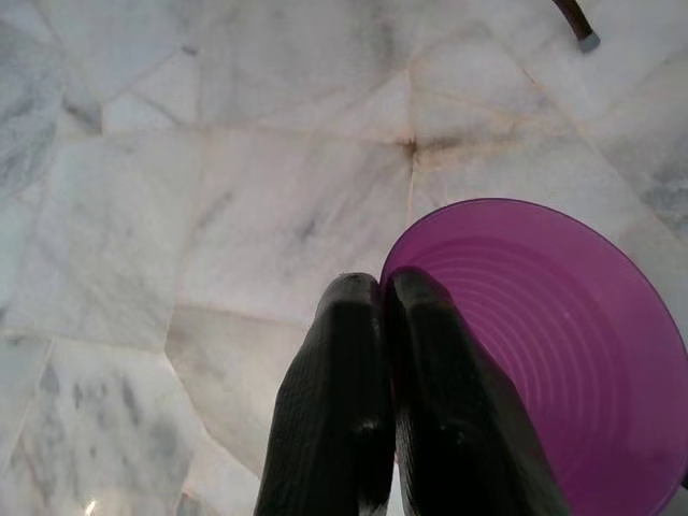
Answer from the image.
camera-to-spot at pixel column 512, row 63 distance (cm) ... 71.3
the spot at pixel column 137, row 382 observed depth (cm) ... 76.3
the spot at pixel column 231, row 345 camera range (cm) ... 73.8
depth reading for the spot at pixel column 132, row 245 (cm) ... 80.9
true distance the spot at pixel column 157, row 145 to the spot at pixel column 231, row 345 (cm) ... 40.7
